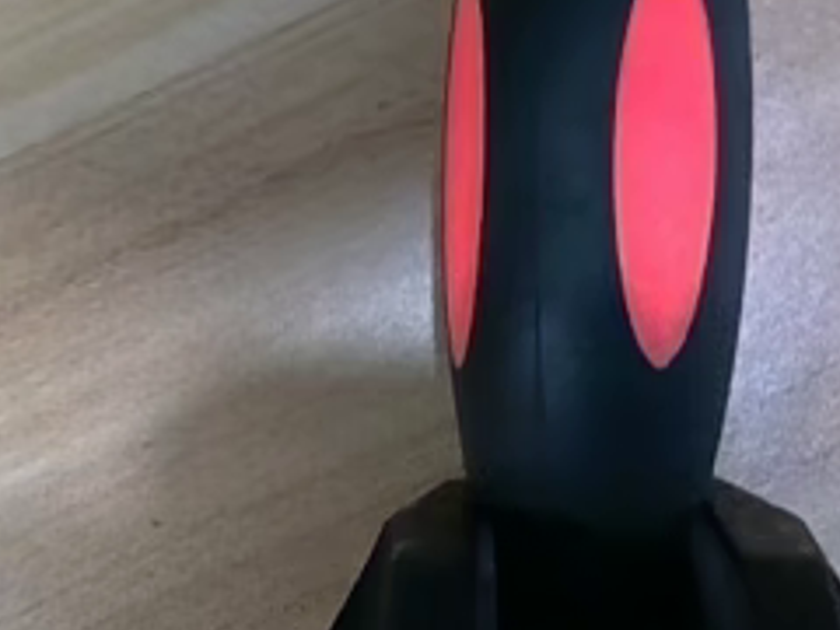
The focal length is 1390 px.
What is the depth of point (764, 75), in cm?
12.3
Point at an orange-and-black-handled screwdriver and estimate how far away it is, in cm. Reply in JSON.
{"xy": [603, 99], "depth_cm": 10.1}
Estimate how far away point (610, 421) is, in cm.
10.5
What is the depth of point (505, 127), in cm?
10.3
